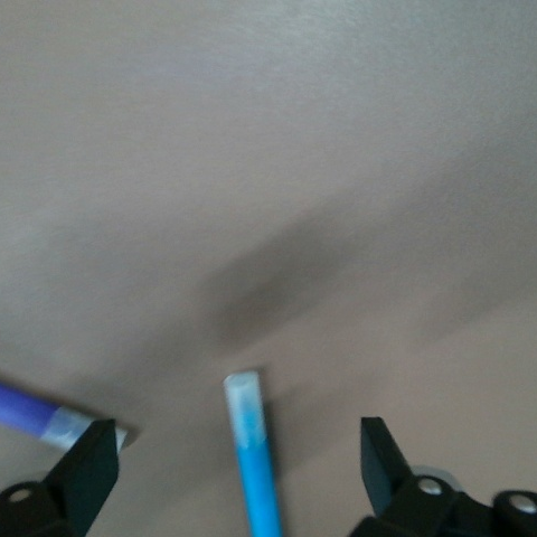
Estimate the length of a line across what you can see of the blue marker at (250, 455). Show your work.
Real size ≈ 1.6 cm
Edges: (237, 458), (270, 452)
Size in pixels = √((270 − 237)² + (458 − 452)²) = 34 px
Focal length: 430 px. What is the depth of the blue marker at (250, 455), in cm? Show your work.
Depth = focal length × real size / size in pixels = 430 × 1.6 / 34 = 20.2 cm
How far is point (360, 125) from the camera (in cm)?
17.6
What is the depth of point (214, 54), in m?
0.17
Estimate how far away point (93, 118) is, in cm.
17.2
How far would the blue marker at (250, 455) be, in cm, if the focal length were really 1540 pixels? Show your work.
Depth = focal length × real size / size in pixels = 1540 × 1.6 / 34 = 72.5 cm
